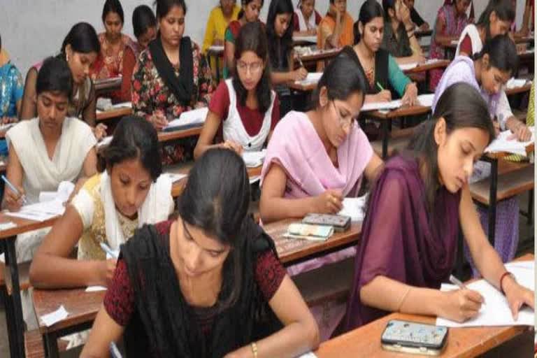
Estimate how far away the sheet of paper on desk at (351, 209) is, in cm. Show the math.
Edges: (338, 212), (365, 212)
True size ≈ 9.3 cm
Size in pixels = 365 − 338 = 27 px
Focal length ≈ 720 px
Distance from the camera = focal length × true size / size in pixels = 720 × 9.3 / 27 = 248.0 cm
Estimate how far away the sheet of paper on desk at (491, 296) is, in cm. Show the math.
Edges: (441, 290), (534, 288)
True size ≈ 23.0 cm
Size in pixels = √((534 − 441)² + (290 − 288)²) = 93 px
Distance from the camera = focal length × true size / size in pixels = 720 × 23.0 / 93 = 178.1 cm
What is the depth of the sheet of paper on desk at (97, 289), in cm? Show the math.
Edges: (84, 289), (106, 288)
True size ≈ 6.1 cm
Size in pixels = √((106 − 84)² + (289 − 288)²) = 22 px
Distance from the camera = focal length × true size / size in pixels = 720 × 6.1 / 22 = 199.6 cm
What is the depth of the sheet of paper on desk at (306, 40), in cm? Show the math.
Edges: (292, 39), (317, 39)
True size ≈ 25.2 cm
Size in pixels = 317 − 292 = 25 px
Distance from the camera = focal length × true size / size in pixels = 720 × 25.2 / 25 = 725.8 cm
